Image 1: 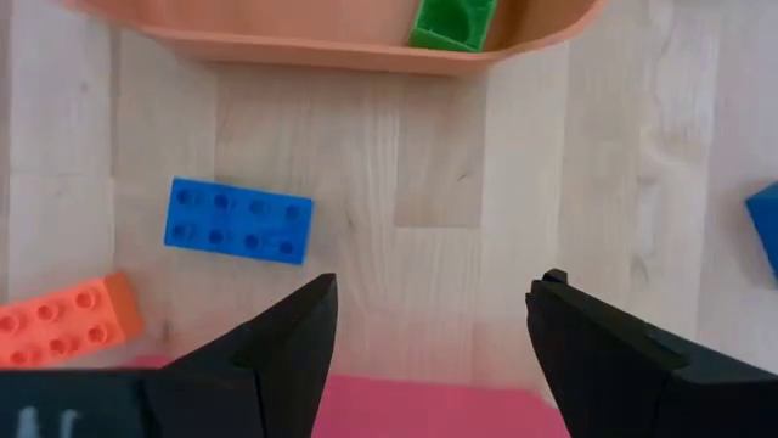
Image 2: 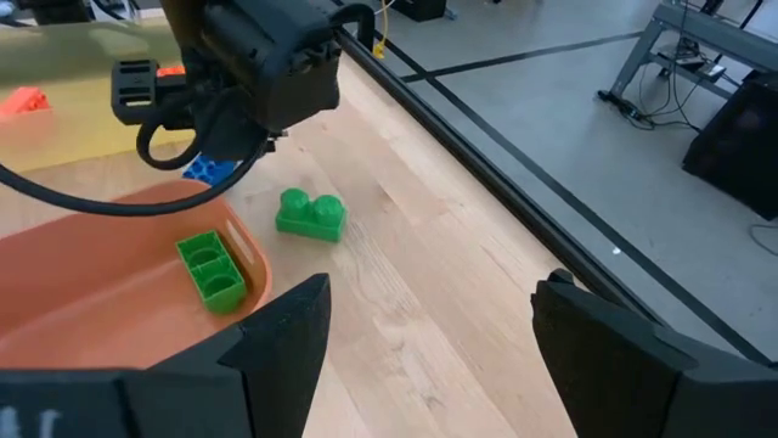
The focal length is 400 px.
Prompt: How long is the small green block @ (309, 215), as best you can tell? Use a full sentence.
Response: The estimated length of the small green block @ (309, 215) is 6.3cm.

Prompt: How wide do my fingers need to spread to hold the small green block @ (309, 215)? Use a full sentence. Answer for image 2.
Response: For the small green block @ (309, 215), the width is 3.6cm.

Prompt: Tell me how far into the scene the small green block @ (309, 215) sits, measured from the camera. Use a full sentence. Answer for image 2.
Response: From where the picture was taken, the small green block @ (309, 215) is about 38.0cm away.

